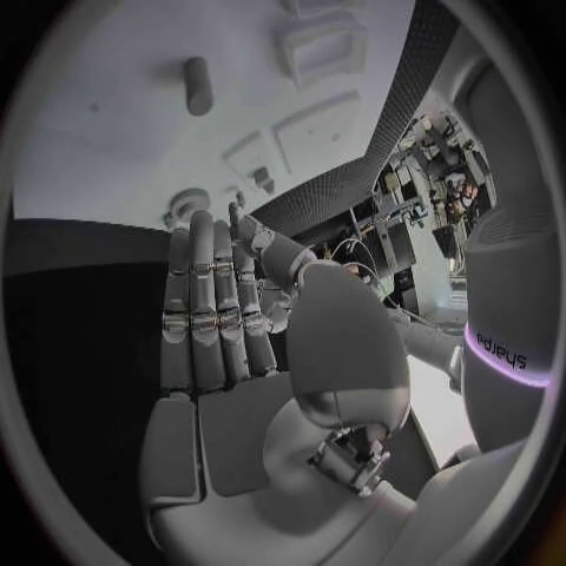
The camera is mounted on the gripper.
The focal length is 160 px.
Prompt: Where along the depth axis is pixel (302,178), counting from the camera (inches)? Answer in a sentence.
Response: I'd say 11.2 inches.

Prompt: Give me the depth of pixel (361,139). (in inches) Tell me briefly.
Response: Roughly 8.3 inches from the viewpoint.

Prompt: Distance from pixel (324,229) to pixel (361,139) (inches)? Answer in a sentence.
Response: I get 46.8 inches.

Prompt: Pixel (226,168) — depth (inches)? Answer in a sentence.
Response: It's 7.1 inches away.

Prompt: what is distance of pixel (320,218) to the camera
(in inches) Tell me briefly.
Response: Approximately 25.3 inches.

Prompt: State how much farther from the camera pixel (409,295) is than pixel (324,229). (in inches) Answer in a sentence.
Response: Pixel (409,295) is farther by 60.8 inches.

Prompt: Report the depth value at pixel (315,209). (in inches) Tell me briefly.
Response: Maybe 19.7 inches.

